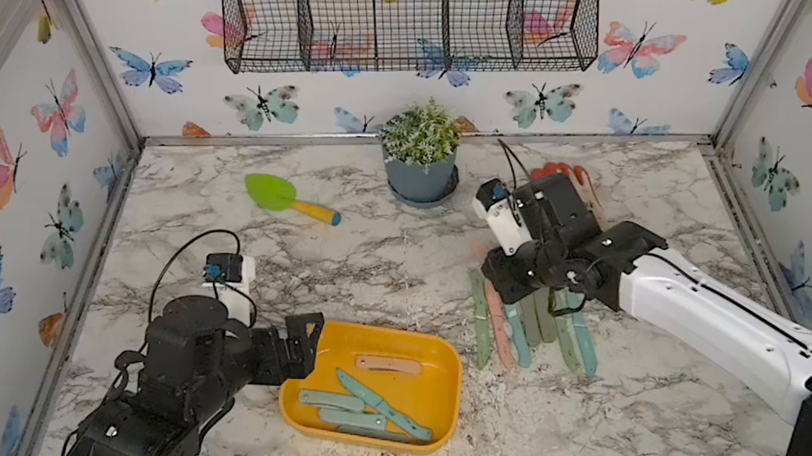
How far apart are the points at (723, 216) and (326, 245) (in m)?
0.718
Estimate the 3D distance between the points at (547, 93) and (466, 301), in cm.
46.8
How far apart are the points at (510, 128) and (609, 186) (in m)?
0.234
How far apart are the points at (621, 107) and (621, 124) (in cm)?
4.6
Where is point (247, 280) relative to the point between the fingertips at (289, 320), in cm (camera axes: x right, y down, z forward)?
-2.9, -6.0, -9.1
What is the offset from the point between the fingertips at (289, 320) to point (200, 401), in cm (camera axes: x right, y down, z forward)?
-5.0, 4.0, -18.2
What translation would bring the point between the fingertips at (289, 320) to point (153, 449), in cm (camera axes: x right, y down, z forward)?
-6.5, 5.5, -25.4
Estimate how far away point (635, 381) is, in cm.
92.3
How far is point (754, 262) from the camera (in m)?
1.078
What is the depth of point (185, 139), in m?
1.267
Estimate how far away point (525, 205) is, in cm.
68.0
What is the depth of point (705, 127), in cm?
124.6
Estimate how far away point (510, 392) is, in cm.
91.1
